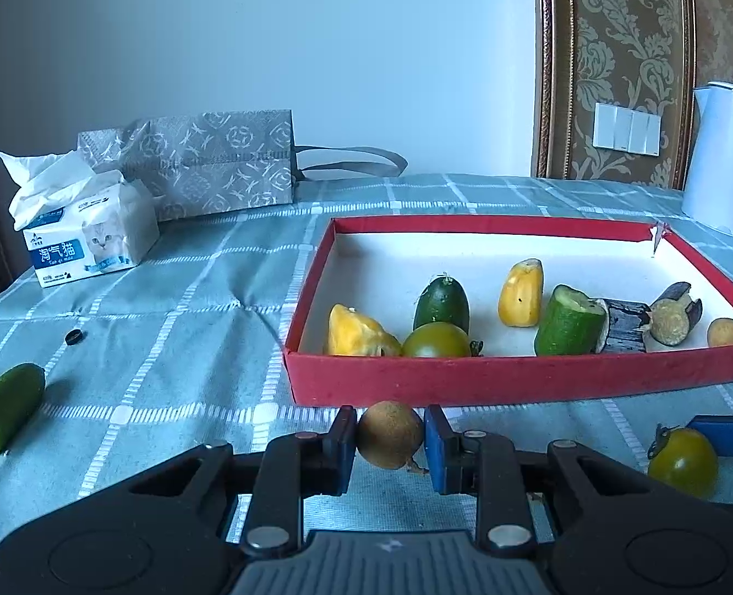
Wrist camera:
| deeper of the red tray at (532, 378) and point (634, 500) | The red tray at (532, 378). |
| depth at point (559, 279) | 30.0 cm. |
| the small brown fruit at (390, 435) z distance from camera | 13.2 cm. |
